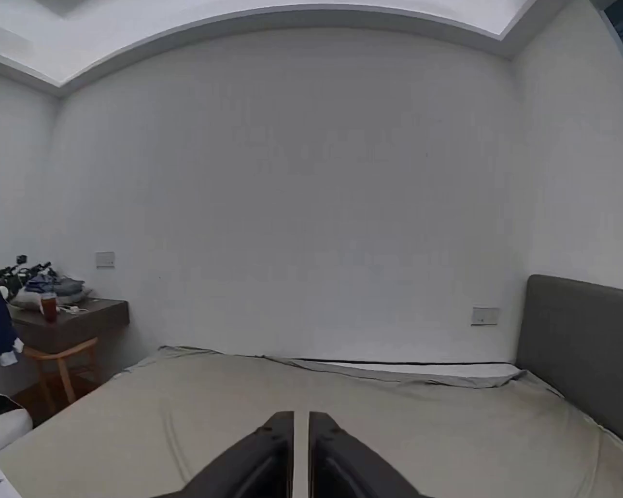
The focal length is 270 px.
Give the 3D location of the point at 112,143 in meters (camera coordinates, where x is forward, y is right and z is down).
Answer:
(1.391, -1.240, -0.738)

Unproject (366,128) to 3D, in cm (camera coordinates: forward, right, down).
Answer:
(128.6, 27.2, -60.9)

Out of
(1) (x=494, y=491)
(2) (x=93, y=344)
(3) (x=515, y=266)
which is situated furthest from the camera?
(3) (x=515, y=266)

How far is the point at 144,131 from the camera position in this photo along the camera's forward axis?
137.6cm

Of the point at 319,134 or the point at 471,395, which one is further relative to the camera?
the point at 319,134

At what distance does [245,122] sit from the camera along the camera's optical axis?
133.2 centimetres

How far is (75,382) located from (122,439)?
0.865 meters

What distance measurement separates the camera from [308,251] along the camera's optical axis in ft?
4.284

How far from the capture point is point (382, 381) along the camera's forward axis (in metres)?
1.047

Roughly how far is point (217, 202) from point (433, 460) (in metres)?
1.394

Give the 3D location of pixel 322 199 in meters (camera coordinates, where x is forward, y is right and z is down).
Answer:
(1.301, 0.054, -0.237)

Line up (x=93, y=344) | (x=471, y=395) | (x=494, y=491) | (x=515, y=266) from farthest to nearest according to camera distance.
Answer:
(x=515, y=266) > (x=93, y=344) > (x=471, y=395) > (x=494, y=491)

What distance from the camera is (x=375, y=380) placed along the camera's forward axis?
42.28 inches

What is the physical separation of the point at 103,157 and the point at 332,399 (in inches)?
75.40

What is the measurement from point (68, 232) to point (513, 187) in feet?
9.050

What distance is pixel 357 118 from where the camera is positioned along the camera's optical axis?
128.9 cm

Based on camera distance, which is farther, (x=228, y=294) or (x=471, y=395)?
(x=228, y=294)

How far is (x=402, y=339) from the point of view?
127.2cm

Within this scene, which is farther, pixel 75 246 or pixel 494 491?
pixel 75 246

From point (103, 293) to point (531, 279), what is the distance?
2508mm

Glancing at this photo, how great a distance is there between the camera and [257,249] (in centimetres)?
132.5

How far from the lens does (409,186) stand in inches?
49.99

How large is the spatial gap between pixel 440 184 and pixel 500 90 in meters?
0.805
